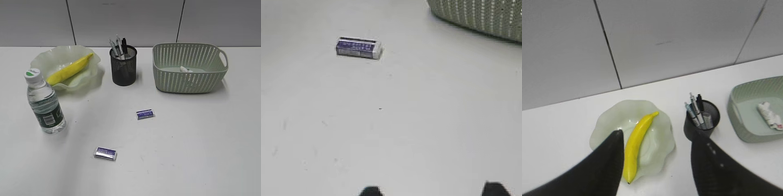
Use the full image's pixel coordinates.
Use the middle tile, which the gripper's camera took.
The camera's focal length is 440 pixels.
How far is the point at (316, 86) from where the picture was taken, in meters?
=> 0.48 meters
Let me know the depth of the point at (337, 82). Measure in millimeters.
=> 478 millimeters
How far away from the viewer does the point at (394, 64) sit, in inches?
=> 19 inches
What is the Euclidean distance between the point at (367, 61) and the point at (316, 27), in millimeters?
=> 89 millimeters
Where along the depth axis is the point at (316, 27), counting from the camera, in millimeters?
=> 545 millimeters
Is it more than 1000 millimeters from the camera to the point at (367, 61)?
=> No
